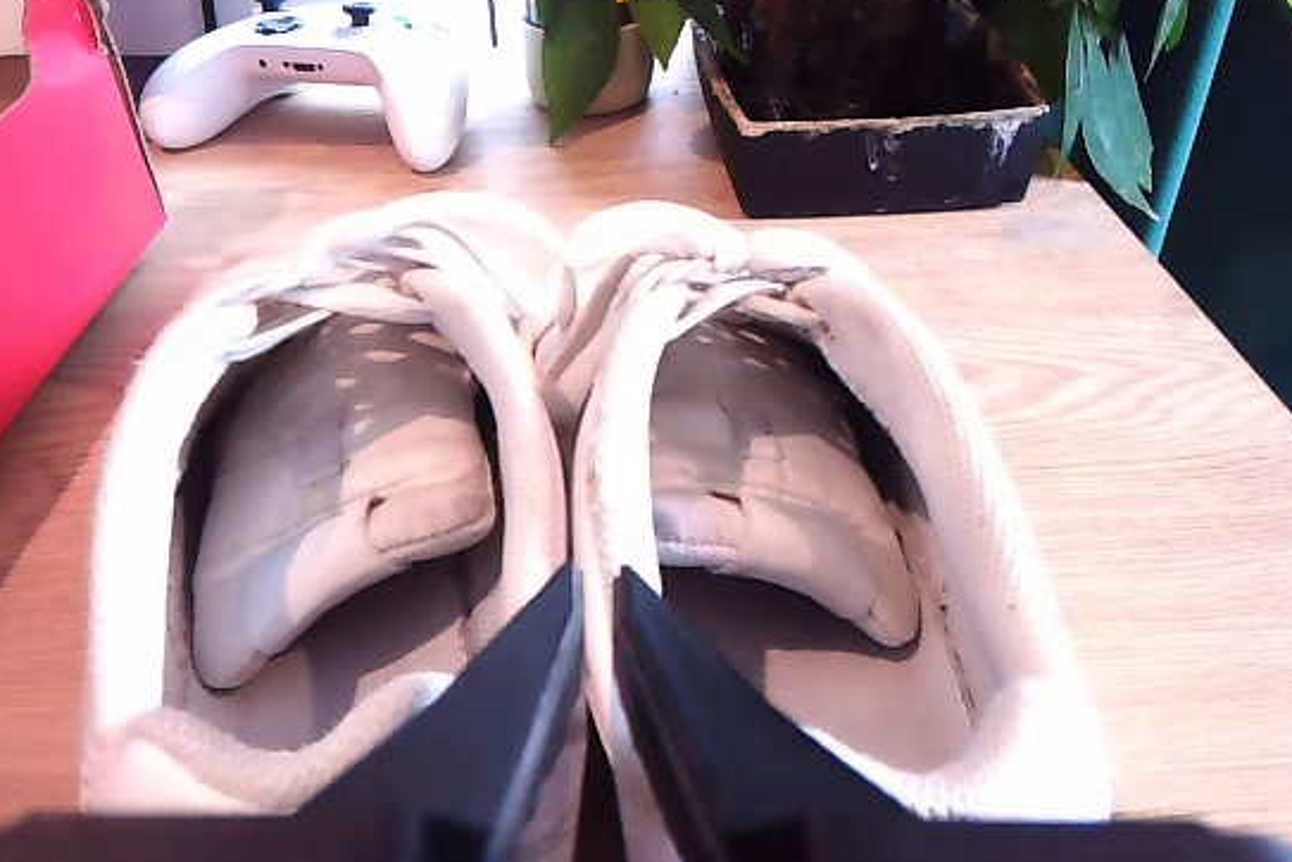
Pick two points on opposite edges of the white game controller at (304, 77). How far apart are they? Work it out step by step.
Real span ≈ 14.5 cm
Opposite edges: (162, 65), (465, 91)
Span in the image = √((465 − 162)² + (91 − 65)²) = 304 px
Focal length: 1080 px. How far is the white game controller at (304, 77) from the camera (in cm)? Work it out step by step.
Distance = focal length × real span ÷ span in the image = 1080 × 14.5 ÷ 304 = 51.5 cm
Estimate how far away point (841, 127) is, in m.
0.401
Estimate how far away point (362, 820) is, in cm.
5.8
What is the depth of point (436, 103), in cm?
46.7
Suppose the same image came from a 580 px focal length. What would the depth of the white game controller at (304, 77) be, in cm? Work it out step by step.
Distance = focal length × real span ÷ span in the image = 580 × 14.5 ÷ 304 = 27.7 cm
